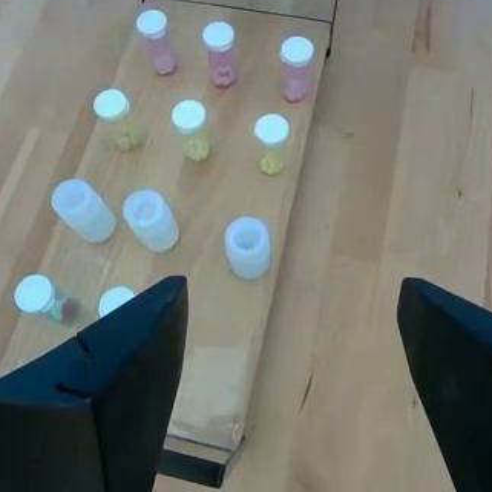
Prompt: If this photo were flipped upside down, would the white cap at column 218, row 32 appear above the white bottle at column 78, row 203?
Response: no

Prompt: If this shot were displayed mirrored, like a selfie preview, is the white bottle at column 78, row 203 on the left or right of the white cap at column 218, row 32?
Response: right

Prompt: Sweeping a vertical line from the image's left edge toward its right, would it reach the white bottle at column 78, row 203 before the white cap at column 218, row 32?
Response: yes

